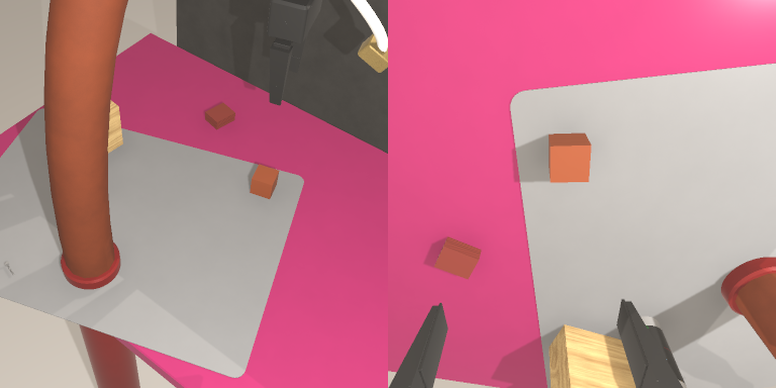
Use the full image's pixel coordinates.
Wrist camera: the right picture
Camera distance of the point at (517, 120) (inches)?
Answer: 11.0 in
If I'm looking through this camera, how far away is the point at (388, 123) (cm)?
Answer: 26.1 cm
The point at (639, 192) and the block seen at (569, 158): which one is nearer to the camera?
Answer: the block seen at (569, 158)
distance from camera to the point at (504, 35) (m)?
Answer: 0.244 m
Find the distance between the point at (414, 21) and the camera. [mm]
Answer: 227 mm
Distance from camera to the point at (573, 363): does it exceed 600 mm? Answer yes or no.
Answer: no
